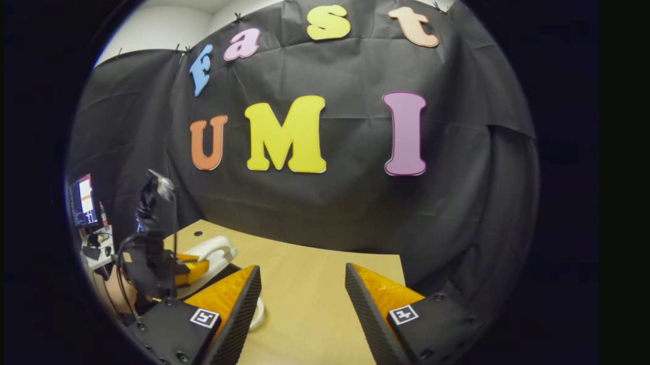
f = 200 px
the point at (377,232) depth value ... 75cm
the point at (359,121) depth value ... 67cm
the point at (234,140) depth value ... 83cm
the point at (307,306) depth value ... 50cm
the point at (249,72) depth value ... 73cm
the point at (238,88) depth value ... 77cm
